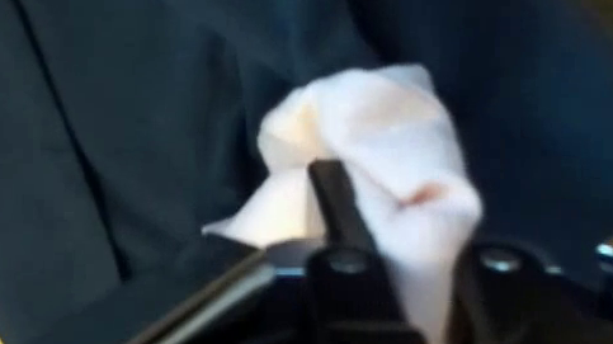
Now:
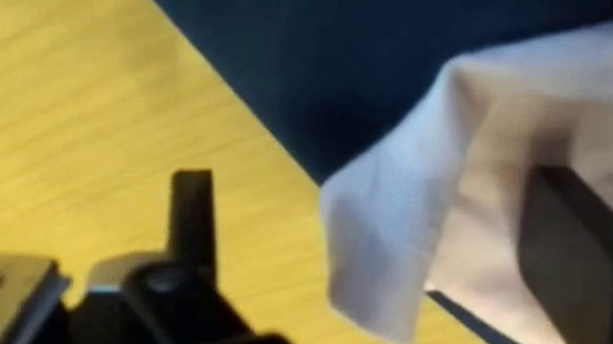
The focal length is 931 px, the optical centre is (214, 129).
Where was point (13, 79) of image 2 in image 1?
out of view
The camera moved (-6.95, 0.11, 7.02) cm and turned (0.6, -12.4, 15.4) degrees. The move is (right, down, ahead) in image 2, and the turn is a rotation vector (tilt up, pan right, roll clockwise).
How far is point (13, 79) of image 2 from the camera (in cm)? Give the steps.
Match in image 1: out of view, so can't triangulate
Depth ≈ 20.6 cm
